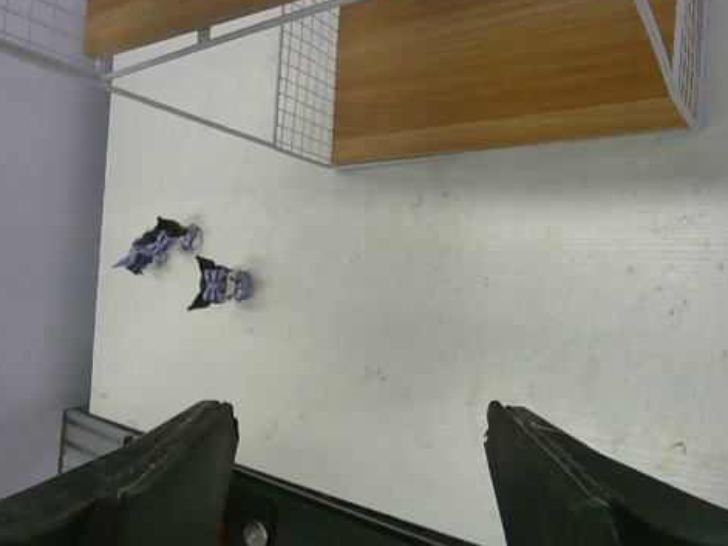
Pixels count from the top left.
How far back from the lens is pixel <461, 458>? Give it in centimetres.
47.3
What's nearer the camera in this picture, pixel <490, 409> or pixel <396, 90>?
pixel <490, 409>
Which is farther from the spot the photo was taken from, pixel <306, 212> or pixel <475, 139>?
pixel <306, 212>
For this image, determine the depth of pixel <606, 539>. Give it in centimetres.
7.2
Work out how far pixel <504, 139> is from the camera's viewpoint. Give it in centimetres.
45.6
